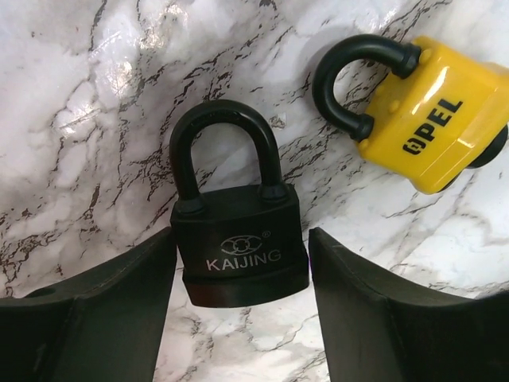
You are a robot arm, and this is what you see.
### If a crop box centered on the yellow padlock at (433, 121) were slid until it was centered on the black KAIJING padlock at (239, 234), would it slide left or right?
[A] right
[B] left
B

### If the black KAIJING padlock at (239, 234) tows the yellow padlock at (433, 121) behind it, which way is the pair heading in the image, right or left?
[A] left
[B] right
A

